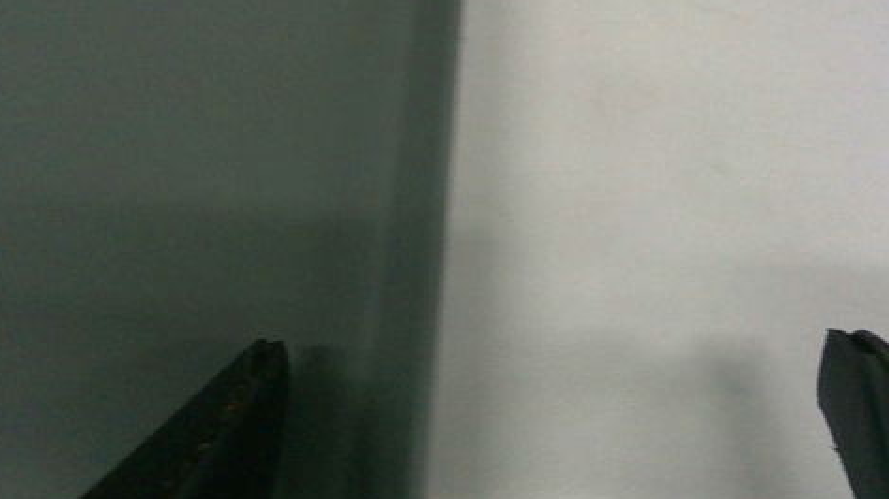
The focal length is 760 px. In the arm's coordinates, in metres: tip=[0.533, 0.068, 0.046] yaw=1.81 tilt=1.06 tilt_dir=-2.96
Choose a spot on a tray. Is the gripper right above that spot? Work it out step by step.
Tray: at (112, 8)
Spot straight below the gripper: (533, 392)
Offset right in the image ≈ -0.074 m
Offset up in the image ≈ 0.062 m
Image right, in the arm's axes = (cos(yaw), sin(yaw)) = (cos(1.81), sin(1.81)) = (-0.237, 0.972)
Image up, in the arm's axes = (-sin(yaw), cos(yaw)) = (-0.972, -0.237)
Move = offset right × image right + offset up × image up = -0.074 × (-0.237, 0.972) + 0.062 × (-0.972, -0.237) = (-0.043, -0.087) m
New position = tip + move = (0.533, 0.068) + (-0.043, -0.087) = (0.490, -0.019) m
Distance to move = √((-0.043)² + (-0.087)²) = 0.097 m
Lined up (within 0.02 m)? 0.097 ≥ 0.02, so no
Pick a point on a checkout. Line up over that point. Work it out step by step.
Checkout: at (752, 8)
Spot straight below the gripper: (533, 392)
Offset right in the image ≈ 0.048 m
Offset up in the image ≈ 0.083 m
Image right, in the arm's axes = (cos(yaw), sin(yaw)) = (cos(1.81), sin(1.81)) = (-0.237, 0.972)
Image up, in the arm's axes = (-sin(yaw), cos(yaw)) = (-0.972, -0.237)
Move = offset right × image right + offset up × image up = 0.048 × (-0.237, 0.972) + 0.083 × (-0.972, -0.237) = (-0.092, 0.027) m
New position = tip + move = (0.533, 0.068) + (-0.092, 0.027) = (0.441, 0.095) m
Distance to move = √((-0.092)² + 0.027²) = 0.096 m
Lined up before moving (within 0.02 m)? 0.096 ≥ 0.02, so no
